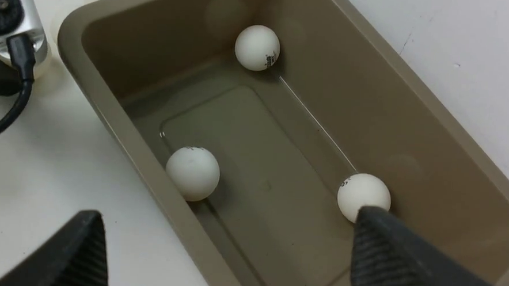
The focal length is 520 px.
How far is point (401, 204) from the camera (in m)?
0.43
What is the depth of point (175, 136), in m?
0.42
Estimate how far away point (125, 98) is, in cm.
42.4
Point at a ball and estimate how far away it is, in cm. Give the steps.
Pixel: (192, 167)
Opposite edges: (180, 149), (210, 194)
Apparent span = √((210 − 180)² + (194 − 149)²) = 54 px
Physical span ≈ 3.9 cm
Depth = focal length × physical span ÷ apparent span = 520 × 3.9 ÷ 54 = 37.6 cm
